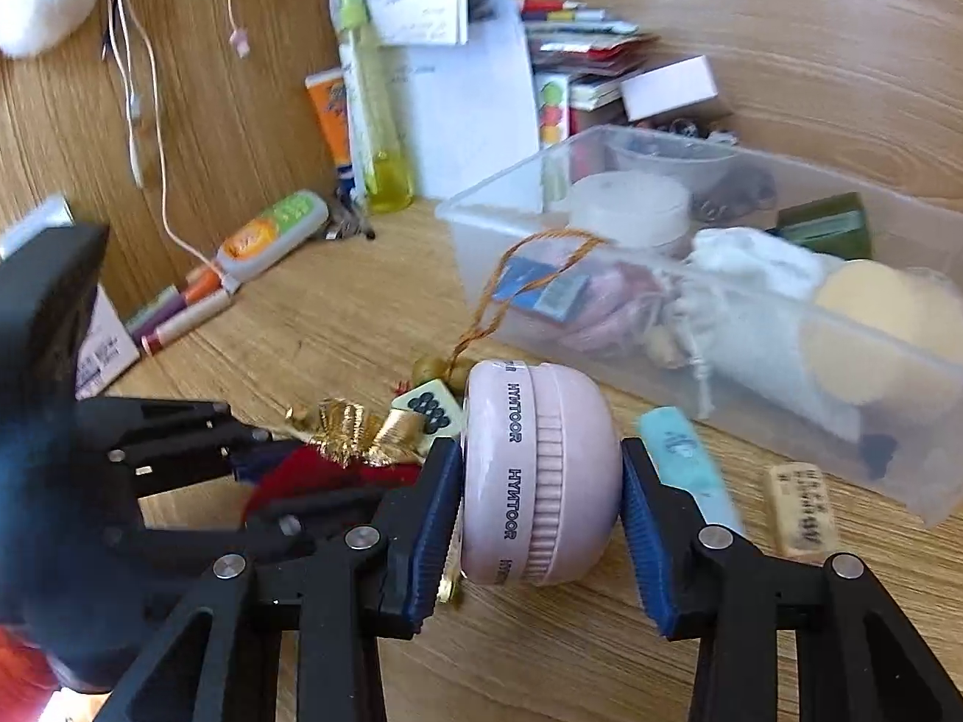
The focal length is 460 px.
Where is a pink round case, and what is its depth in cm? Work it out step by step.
Pixel: (542, 460)
Edge pixels: (466, 471), (622, 476)
Span in the image = √((622 − 466)² + (476 − 471)²) = 156 px
Real span ≈ 3.4 cm
Distance = focal length × real span ÷ span in the image = 460 × 3.4 ÷ 156 = 10.0 cm
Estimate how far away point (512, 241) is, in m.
0.181
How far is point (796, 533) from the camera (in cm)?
13.0
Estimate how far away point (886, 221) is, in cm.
20.2
